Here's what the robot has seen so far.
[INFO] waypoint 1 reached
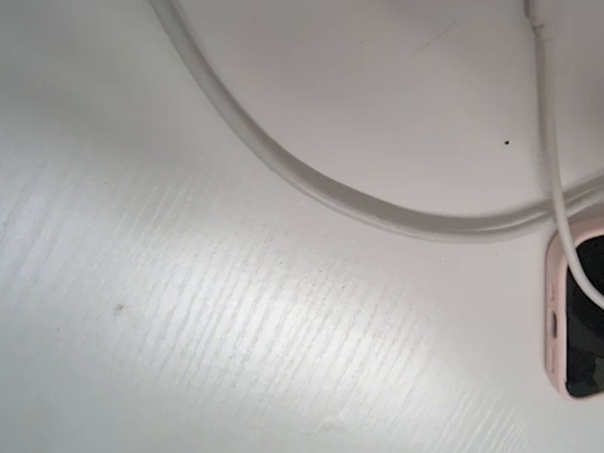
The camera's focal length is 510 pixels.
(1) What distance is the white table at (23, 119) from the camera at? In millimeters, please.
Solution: about 160 mm
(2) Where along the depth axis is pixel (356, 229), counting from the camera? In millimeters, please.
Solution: about 180 mm
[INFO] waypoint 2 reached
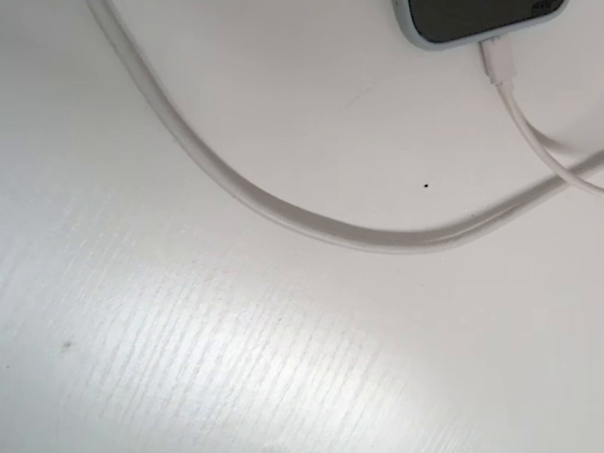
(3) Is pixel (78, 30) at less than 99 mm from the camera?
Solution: no
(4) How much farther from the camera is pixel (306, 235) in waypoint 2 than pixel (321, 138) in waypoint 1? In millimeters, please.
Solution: 34 mm
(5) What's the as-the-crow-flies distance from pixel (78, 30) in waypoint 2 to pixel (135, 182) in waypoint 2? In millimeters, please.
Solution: about 47 mm
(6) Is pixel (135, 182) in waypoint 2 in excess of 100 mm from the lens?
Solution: yes
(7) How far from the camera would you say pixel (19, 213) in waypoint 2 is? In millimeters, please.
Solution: about 186 mm
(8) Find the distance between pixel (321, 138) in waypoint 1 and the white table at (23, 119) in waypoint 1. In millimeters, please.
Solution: about 80 mm
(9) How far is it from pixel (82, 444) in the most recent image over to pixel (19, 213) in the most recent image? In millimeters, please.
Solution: about 82 mm
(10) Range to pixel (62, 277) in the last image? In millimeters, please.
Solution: about 194 mm
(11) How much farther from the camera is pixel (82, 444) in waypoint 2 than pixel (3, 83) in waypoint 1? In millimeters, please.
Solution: 55 mm
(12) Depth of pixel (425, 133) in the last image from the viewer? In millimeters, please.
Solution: about 198 mm
